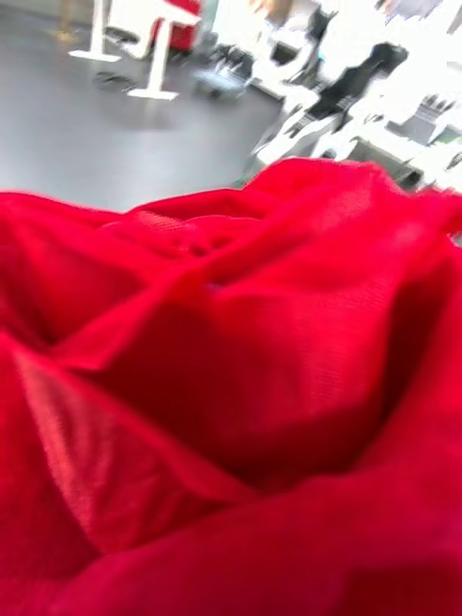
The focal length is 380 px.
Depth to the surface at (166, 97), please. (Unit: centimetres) It's about 400.8 cm away.
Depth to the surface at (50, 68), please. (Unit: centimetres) It's about 351.2 cm away.
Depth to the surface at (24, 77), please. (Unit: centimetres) It's about 320.2 cm away.
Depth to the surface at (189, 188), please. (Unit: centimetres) It's about 277.4 cm away.
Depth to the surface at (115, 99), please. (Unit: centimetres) It's about 351.4 cm away.
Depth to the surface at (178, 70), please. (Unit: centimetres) It's about 479.6 cm away.
